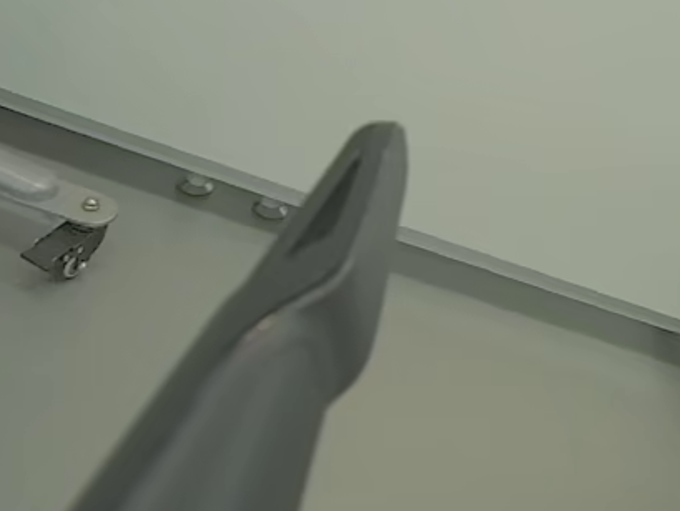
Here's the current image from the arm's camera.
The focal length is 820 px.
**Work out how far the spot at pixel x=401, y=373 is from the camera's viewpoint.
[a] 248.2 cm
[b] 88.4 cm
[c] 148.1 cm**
b

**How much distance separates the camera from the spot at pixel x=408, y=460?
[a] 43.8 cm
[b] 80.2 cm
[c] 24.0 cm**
b

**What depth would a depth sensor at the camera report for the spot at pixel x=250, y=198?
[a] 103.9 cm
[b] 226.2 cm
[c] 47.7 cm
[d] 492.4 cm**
a

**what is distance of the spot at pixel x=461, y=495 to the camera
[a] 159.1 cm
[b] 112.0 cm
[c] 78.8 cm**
c

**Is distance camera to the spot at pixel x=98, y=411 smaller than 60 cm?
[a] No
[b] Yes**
a

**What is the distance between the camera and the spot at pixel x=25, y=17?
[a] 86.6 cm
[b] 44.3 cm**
a

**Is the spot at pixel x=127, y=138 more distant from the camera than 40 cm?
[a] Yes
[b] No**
a

